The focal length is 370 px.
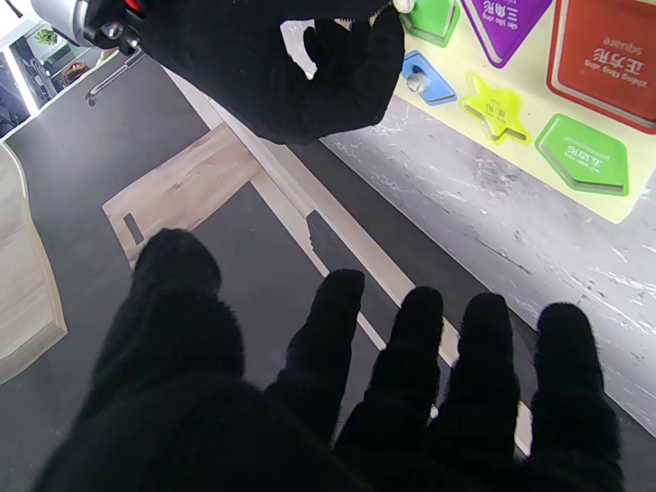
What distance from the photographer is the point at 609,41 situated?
0.127m

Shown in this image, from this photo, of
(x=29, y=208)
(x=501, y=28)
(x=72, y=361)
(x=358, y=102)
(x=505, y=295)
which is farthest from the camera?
(x=29, y=208)

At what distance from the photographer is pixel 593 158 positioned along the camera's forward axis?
0.173 m

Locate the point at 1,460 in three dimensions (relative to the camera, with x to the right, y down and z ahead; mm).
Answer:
(-576, 380, 674)

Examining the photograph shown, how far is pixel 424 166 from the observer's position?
14.48 inches

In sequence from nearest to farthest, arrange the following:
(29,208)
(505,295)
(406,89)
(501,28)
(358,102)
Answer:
(501,28) < (358,102) < (406,89) < (505,295) < (29,208)

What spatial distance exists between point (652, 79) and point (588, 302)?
0.220m

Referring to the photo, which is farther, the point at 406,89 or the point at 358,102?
the point at 406,89

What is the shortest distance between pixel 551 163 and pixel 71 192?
96.7cm

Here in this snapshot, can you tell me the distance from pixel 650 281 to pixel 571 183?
0.078m

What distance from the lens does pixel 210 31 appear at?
180 mm

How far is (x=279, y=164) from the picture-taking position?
0.716 m

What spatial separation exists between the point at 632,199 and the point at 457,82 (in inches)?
4.36

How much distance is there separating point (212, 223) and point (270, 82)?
56.5cm

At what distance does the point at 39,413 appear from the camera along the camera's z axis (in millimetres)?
686

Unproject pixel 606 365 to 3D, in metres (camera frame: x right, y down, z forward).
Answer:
(0.279, 0.120, 0.362)

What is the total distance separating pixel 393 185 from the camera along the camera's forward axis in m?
0.520

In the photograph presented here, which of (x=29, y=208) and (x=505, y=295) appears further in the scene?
(x=29, y=208)

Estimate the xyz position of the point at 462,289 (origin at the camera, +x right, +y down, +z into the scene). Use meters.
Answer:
(0.193, 0.061, 0.525)

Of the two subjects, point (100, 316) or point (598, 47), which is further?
point (100, 316)

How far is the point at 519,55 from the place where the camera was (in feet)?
0.537

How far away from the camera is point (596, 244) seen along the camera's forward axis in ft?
0.744

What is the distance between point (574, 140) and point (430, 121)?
0.423ft
